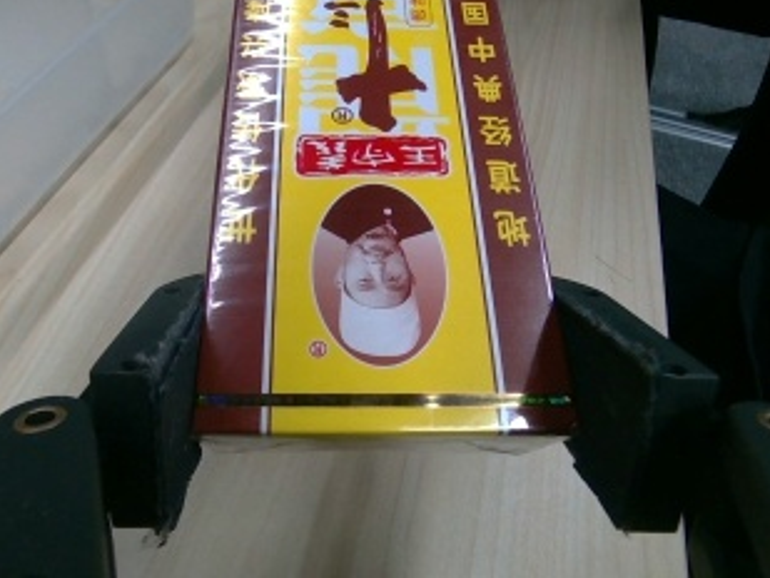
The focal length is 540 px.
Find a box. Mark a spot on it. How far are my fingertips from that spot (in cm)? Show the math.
Where the fingertips would meet: at (372, 315), depth: about 11.4 cm
Box: at (382, 335), depth: about 7.9 cm
Forward = object depth - fingertip depth = 7.9 - 11.4 = -3.5 cm
Right of the fingertips: about -0.1 cm
Down from the fingertips: about 0.1 cm
Total distance = sqrt(forward^2 + right^2 + down^2) = sqrt((-3.5)^2 + (-0.1)^2 + 0.1^2) = 3.5 cm
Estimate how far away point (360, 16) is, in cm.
12.0
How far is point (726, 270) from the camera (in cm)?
30.3
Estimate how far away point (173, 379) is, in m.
0.069
